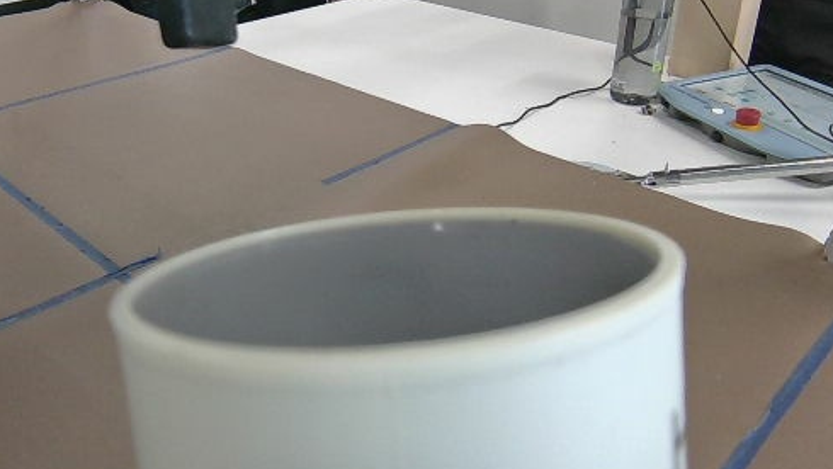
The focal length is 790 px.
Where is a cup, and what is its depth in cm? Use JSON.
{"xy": [413, 398], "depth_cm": 10.7}
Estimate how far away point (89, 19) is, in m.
1.255
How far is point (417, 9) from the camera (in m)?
1.676
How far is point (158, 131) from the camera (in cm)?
84.2
